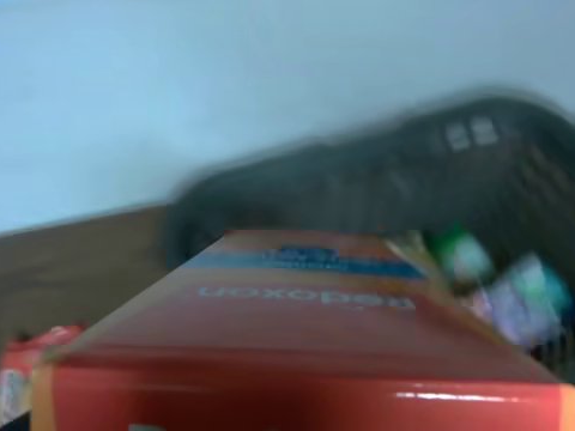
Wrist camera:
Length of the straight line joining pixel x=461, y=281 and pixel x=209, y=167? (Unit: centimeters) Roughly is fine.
43 centimetres.

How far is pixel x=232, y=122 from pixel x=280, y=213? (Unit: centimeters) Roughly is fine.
24 centimetres.

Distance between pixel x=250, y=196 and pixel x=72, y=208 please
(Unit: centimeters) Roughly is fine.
43 centimetres.

